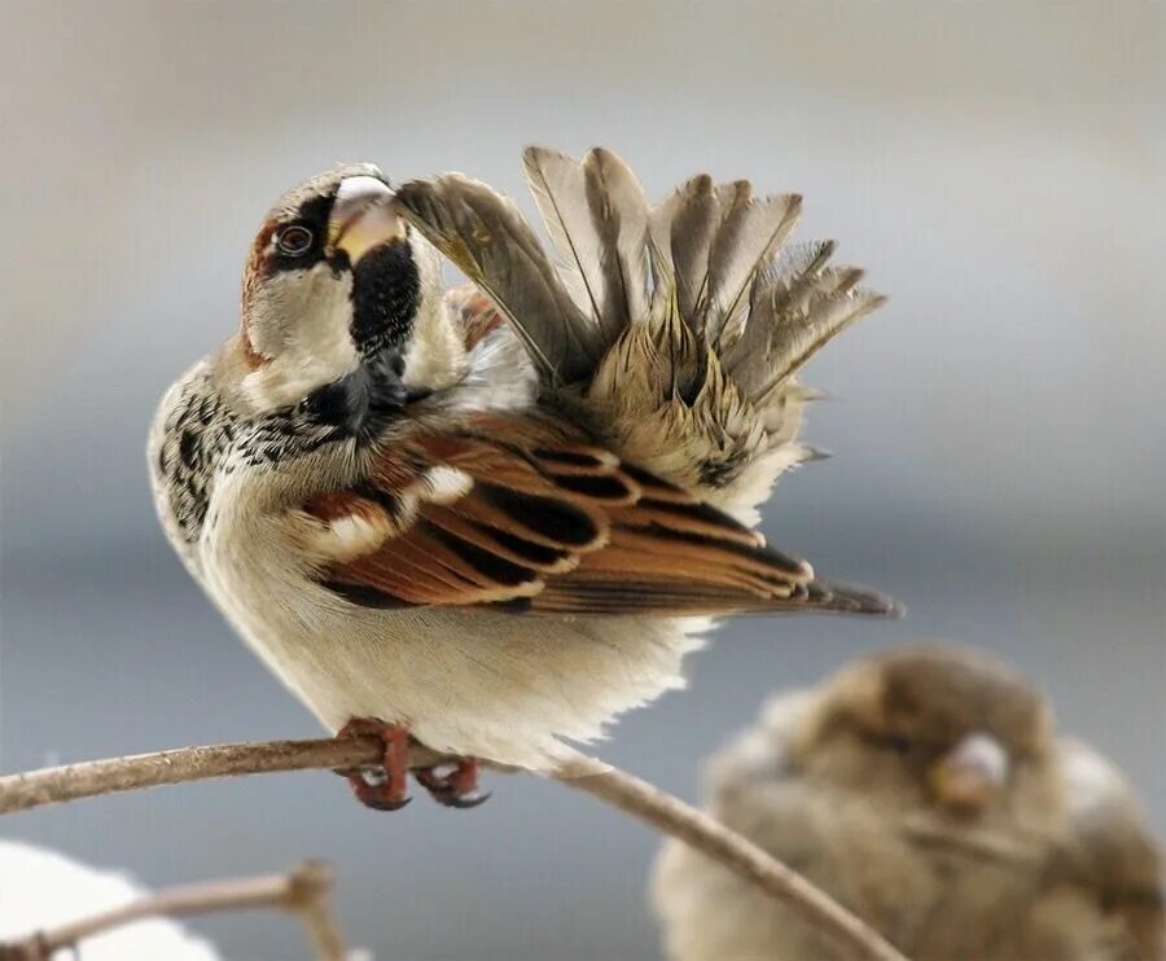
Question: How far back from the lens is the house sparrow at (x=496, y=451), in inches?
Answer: 12.1 in

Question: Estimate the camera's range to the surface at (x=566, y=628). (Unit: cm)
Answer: 32.0 cm

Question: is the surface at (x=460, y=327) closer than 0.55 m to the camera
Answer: yes

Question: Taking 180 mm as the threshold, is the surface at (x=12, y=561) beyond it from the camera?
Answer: yes

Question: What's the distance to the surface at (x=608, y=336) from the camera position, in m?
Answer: 0.302 m

